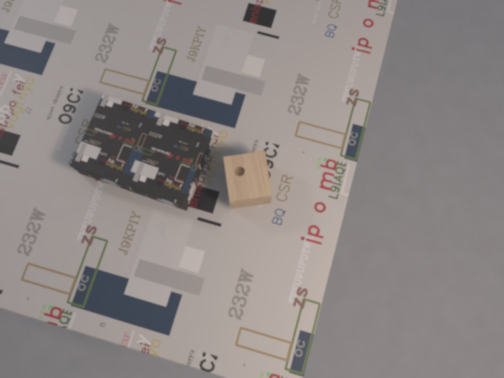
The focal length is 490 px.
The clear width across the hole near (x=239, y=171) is 16 millimetres.
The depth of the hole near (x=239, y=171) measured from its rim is 13 millimetres.
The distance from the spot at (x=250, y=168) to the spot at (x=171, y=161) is 128 millimetres.
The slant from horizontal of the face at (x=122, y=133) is 0°.
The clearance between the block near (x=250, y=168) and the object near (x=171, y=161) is 33 millimetres.
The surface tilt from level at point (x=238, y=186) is 0°.
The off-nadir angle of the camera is 14°.
